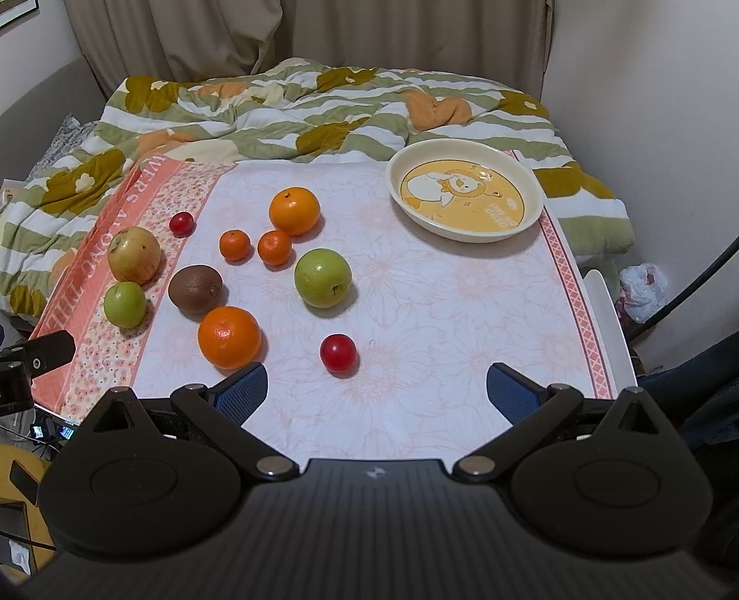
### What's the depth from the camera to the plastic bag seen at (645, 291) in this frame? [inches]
25.8 in, roughly.

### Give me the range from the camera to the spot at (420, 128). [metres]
0.896 m or so.

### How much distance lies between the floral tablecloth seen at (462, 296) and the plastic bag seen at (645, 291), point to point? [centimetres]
The distance is about 65.7 cm.

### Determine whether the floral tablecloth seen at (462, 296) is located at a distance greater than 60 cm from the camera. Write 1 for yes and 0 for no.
0

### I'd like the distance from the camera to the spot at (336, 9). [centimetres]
It's about 110.4 cm away.

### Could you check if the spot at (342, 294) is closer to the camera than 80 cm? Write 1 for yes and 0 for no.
1

